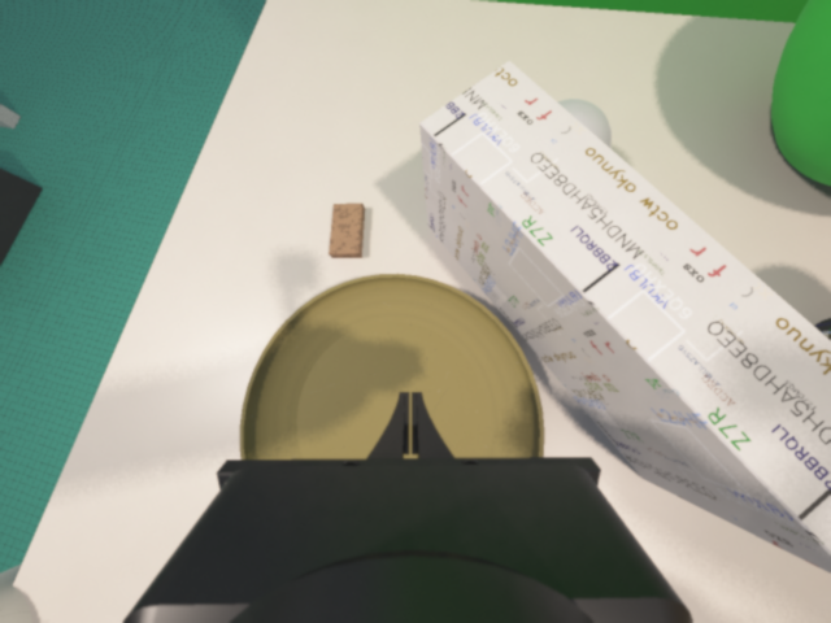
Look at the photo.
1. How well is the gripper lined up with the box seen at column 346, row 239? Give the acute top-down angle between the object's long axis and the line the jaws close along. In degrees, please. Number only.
88
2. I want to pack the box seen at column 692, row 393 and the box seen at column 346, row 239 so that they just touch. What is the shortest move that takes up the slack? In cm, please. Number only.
6.0
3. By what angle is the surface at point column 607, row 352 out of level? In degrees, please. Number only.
90
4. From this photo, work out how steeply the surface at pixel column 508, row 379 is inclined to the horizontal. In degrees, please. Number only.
23
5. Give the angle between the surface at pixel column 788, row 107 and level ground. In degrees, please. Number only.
59
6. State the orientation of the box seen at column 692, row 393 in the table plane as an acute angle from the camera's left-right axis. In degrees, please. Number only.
53
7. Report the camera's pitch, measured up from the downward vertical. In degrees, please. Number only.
13
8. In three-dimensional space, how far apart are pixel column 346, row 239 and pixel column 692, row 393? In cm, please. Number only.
24.7
